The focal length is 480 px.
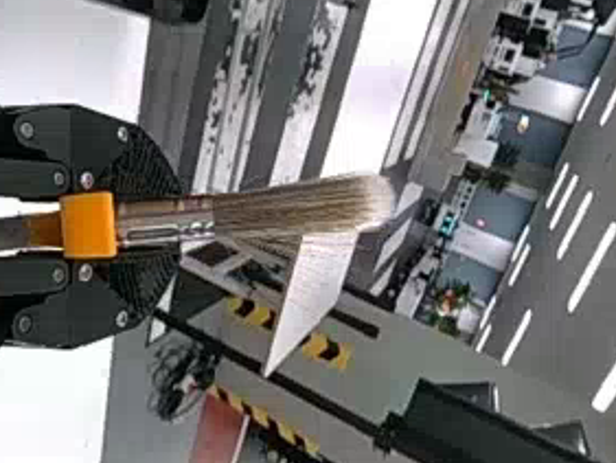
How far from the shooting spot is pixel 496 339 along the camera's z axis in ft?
34.64

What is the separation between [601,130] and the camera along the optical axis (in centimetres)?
904.0

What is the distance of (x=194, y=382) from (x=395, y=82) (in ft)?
6.78

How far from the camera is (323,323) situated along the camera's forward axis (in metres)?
2.90

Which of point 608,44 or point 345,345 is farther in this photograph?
point 608,44

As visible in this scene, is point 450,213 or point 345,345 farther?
point 450,213

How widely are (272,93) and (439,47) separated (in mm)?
3580

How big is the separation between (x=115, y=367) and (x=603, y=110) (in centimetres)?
1097.6

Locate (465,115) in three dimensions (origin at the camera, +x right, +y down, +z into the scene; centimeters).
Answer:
(298.8, -220.1, 883.0)

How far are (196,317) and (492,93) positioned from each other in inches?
323.19

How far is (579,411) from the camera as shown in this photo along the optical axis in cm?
270.2

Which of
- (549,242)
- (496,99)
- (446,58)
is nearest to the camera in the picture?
(446,58)

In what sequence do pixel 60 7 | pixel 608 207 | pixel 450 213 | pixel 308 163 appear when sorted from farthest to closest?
1. pixel 450 213
2. pixel 608 207
3. pixel 308 163
4. pixel 60 7

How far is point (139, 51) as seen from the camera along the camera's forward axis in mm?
504

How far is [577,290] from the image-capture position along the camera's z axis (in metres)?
6.10

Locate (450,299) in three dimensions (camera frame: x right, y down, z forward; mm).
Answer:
(3473, 1655, 11446)

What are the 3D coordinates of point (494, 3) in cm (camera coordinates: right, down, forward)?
(264.5, -324.1, 655.9)

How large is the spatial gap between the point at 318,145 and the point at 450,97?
4313 mm

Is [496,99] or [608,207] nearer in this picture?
[608,207]

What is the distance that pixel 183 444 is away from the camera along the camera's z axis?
3.20m

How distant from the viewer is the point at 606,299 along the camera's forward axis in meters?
4.94

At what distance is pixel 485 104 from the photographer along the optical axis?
8497mm

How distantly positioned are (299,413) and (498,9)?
6769 mm
